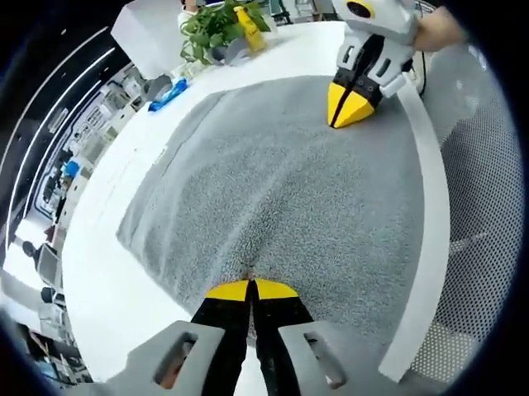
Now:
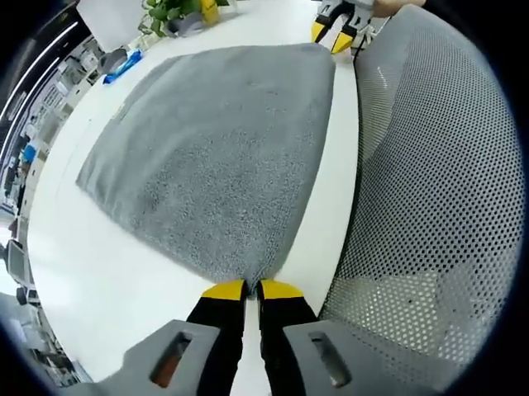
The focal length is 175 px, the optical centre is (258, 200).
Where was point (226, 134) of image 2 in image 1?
[312, 200]
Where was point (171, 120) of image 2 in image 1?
[234, 174]
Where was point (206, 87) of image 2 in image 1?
[271, 131]
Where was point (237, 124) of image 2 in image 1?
[324, 186]
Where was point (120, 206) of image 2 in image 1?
[172, 275]
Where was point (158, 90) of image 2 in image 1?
[209, 130]
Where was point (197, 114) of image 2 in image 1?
[268, 168]
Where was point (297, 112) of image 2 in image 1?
[388, 169]
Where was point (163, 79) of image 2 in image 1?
[212, 117]
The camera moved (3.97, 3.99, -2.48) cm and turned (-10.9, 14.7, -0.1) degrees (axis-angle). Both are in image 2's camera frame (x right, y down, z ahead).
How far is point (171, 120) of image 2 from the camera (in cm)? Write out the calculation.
Match in image 1: (234, 174)
Lens distortion: too large to triangulate
Estimated depth ≈ 18.3 cm
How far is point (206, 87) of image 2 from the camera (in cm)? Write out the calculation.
Match in image 1: (271, 131)
Lens distortion: too large to triangulate
Estimated depth ≈ 19.6 cm
